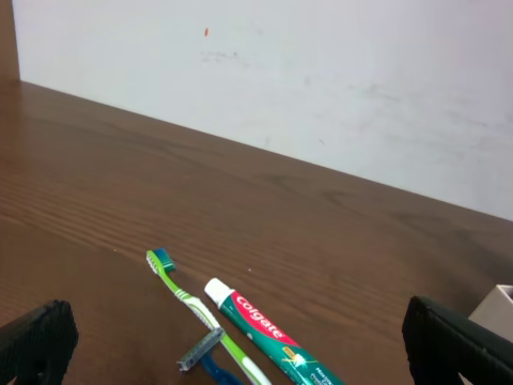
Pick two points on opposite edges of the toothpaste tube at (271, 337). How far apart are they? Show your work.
Actual size ~ 2.1 cm
Edge pixels: (262, 349), (279, 328)
Size in pixels = sqrt((279 - 262)**2 + (349 - 328)**2) = 27 px
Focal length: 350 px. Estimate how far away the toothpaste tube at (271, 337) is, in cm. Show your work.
Depth = focal length * actual size / size in pixels = 350 * 2.1 / 27 = 27.2 cm
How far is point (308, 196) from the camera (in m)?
0.52
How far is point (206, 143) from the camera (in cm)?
59.7
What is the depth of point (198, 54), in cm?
57.3
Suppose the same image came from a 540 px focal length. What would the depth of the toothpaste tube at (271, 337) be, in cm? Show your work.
Depth = focal length * actual size / size in pixels = 540 * 2.1 / 27 = 42.0 cm
